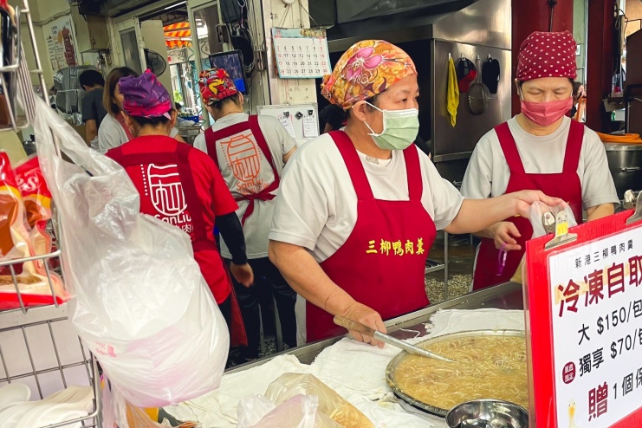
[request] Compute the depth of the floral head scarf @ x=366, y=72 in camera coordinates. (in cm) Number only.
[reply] 213.9
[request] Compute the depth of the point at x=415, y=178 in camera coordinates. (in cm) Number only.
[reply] 235.8
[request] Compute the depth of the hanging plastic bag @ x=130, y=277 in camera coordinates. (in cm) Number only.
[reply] 106.2
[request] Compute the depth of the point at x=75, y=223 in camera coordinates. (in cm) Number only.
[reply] 104.4
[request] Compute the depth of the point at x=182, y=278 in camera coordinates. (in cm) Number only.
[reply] 108.8
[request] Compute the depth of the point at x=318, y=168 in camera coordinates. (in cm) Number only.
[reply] 221.3
